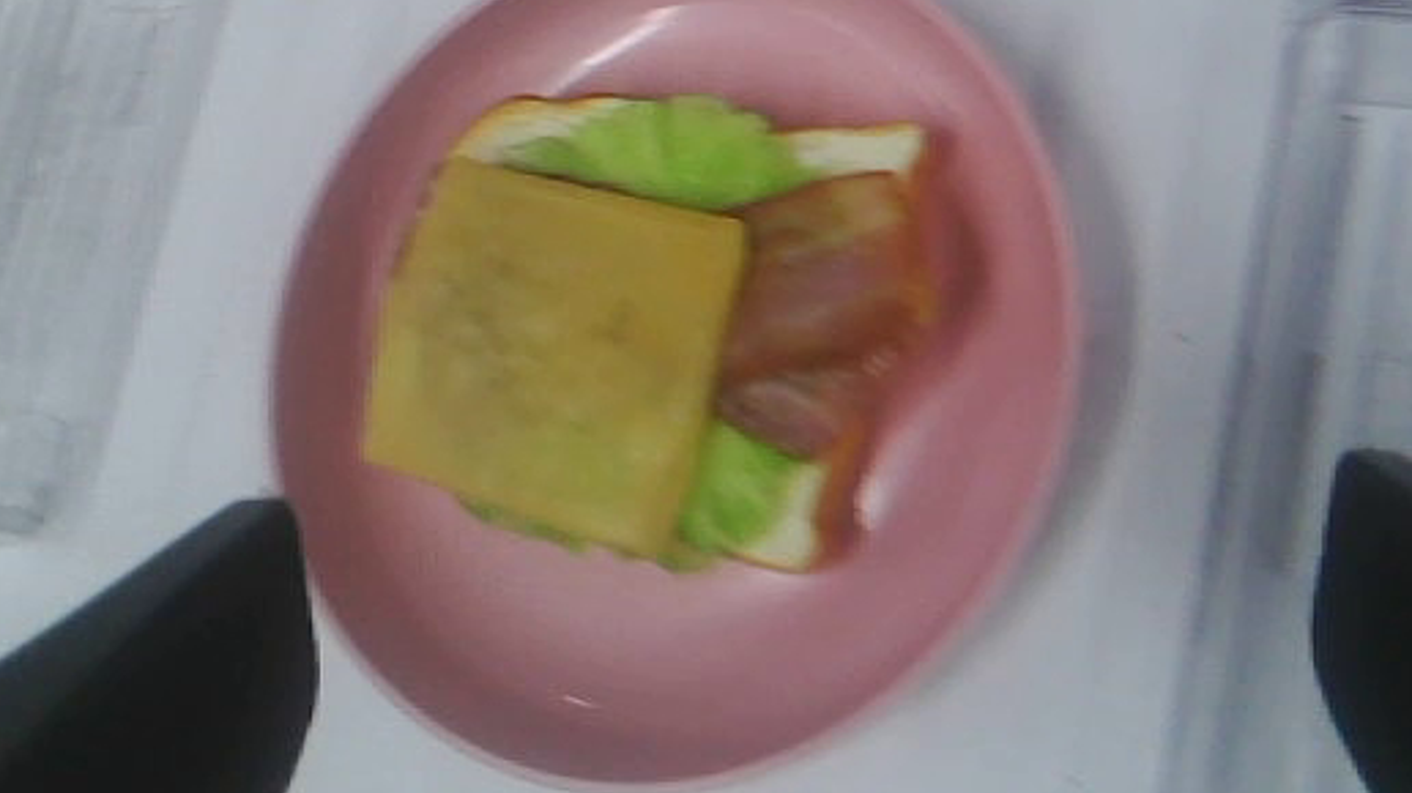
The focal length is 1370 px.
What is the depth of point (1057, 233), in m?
0.297
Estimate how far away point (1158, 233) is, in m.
0.320
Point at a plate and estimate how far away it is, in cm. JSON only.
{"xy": [603, 671], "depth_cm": 32.8}
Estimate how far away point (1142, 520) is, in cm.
30.8
